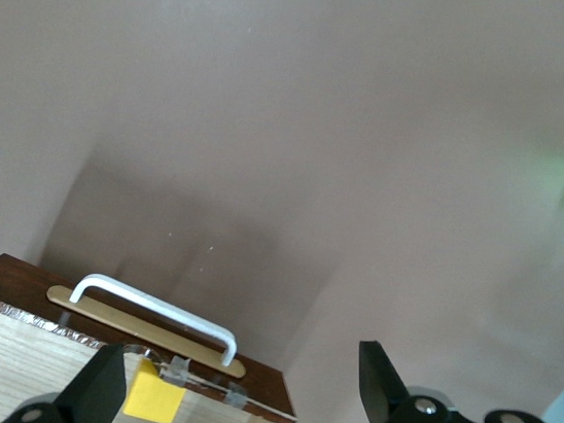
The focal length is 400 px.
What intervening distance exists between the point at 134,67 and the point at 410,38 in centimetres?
32.8

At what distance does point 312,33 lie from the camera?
18.19 inches

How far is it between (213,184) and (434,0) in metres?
0.35

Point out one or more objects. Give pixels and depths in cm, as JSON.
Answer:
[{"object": "handle", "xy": [162, 307], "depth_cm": 37.1}]

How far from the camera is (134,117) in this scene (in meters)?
0.46

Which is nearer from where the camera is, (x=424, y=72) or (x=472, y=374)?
(x=424, y=72)

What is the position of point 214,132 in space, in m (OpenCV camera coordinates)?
(-0.082, -0.096, 0.477)

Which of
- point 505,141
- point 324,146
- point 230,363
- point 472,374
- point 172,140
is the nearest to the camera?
point 230,363

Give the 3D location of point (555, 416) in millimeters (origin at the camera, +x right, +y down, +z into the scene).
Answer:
(465, 349, 694)

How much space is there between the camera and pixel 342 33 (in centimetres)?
46.7

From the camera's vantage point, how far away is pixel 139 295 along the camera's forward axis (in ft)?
1.21

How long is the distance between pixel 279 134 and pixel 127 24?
21.1 cm

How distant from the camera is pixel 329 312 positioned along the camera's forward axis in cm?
57.2

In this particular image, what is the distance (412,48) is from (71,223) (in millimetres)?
468

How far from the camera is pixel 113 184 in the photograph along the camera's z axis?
475 mm

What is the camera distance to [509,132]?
0.54 meters

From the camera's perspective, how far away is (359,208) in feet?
1.75

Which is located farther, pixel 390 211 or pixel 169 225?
pixel 390 211
